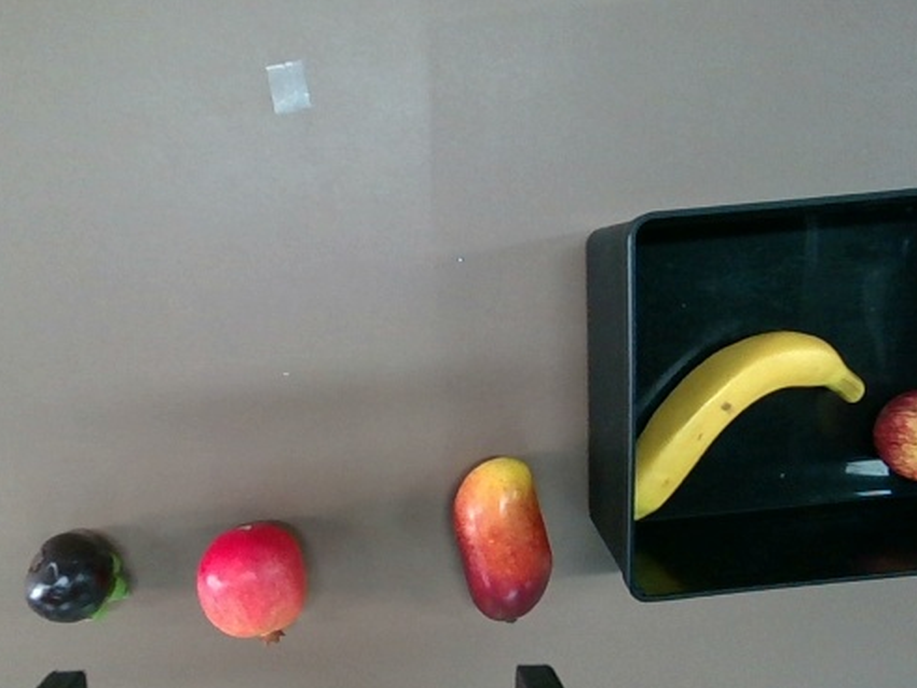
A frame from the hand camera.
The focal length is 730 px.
> Tell me: which way should the gripper move sideways to line up with the banana, left or right?
A) left
B) right
B
> Considering the location of the box located at [608, 405], what displacement along the camera's left/right, up/down and forward/back would the banana located at [720, 412] need to reach it?
A) left by 8.1 cm, up by 0.5 cm, back by 1.2 cm
B) right by 8.1 cm, up by 0.5 cm, back by 1.2 cm
A
